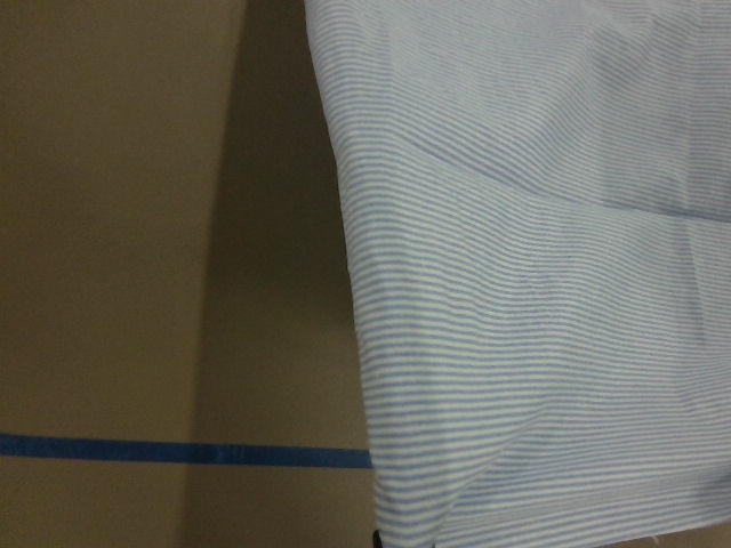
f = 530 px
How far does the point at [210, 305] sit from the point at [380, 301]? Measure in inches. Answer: roughly 4.5 inches
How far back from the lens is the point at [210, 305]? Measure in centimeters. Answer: roughly 25.4 centimeters
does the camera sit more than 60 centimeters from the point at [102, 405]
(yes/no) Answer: no
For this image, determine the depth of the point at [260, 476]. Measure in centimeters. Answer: roughly 26.4 centimeters
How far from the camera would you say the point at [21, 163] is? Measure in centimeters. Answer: roughly 23.6 centimeters
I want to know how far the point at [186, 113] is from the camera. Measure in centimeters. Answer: roughly 24.8 centimeters
